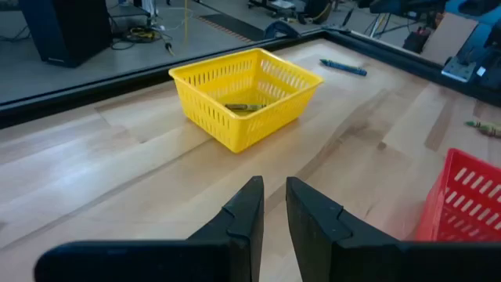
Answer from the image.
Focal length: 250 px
Teleop here, how wide is the yellow basket at 247,77 so I can set the jaws? I need it in centimetres. Answer in JSON. -> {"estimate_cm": 16.7}
